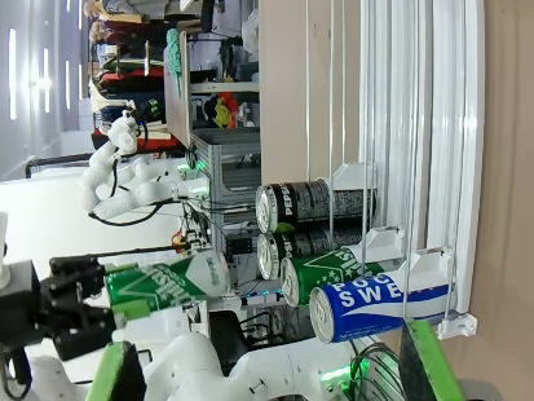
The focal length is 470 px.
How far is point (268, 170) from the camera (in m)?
1.00
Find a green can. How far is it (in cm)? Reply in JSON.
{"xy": [303, 274], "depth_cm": 46.1}
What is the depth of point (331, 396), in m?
0.97
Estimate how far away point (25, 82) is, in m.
4.65
